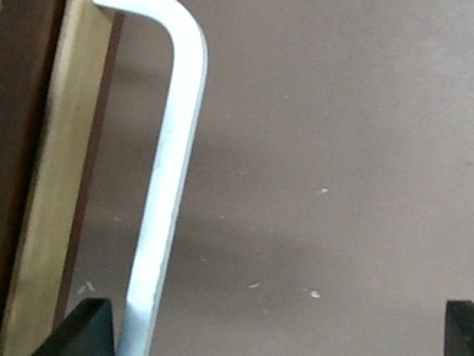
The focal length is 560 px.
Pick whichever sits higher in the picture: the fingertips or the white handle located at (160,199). the white handle located at (160,199)
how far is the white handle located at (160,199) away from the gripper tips 5.5 centimetres
